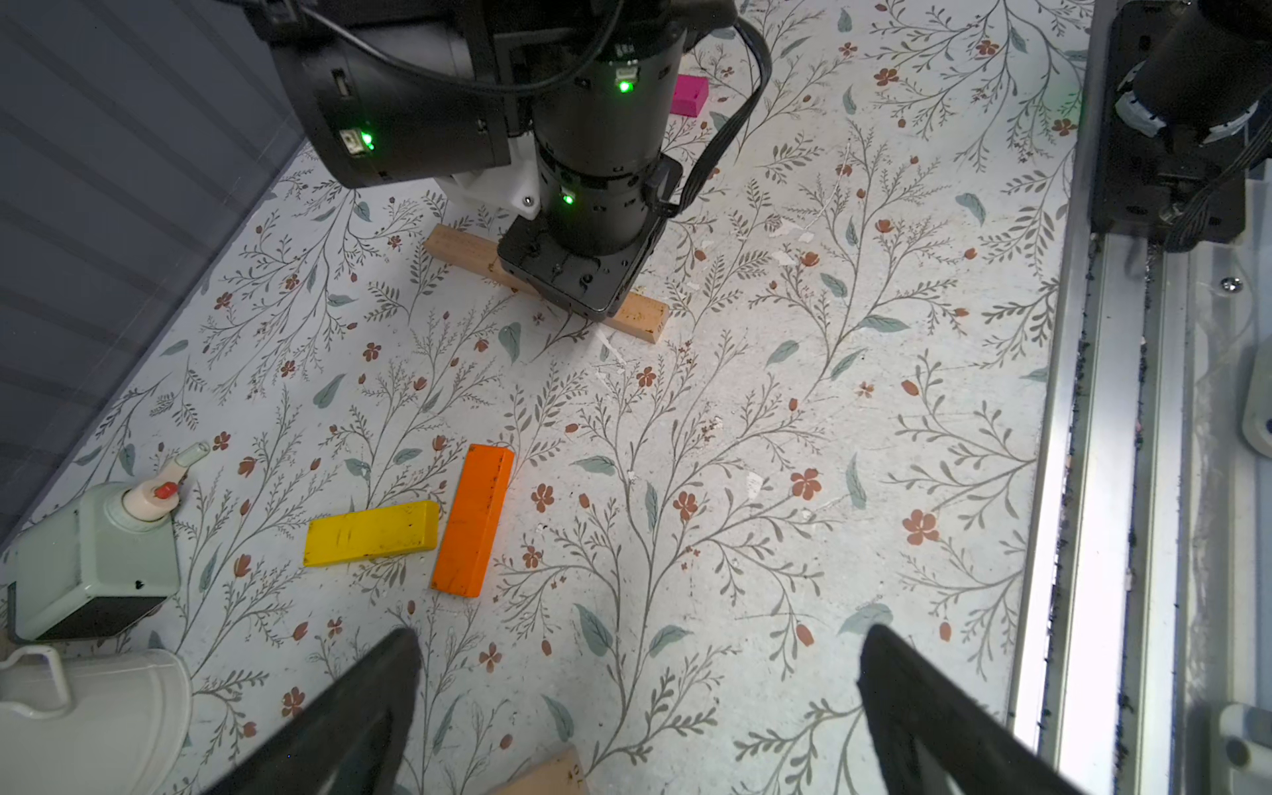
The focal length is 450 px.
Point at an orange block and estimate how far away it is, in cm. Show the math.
Pixel: (475, 519)
Opposite edges: (450, 513), (497, 526)
Apparent size = sqrt((497 - 450)^2 + (526 - 513)^2) = 49 px
Physical size: about 3.2 cm
Distance = focal length * physical size / apparent size = 450 * 3.2 / 49 = 29.4 cm
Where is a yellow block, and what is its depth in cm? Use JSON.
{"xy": [373, 534], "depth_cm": 29.7}
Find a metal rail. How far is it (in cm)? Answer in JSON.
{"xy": [1100, 481], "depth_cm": 24.1}
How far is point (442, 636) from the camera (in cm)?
27.9
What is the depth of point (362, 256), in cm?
41.1
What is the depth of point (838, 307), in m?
0.30
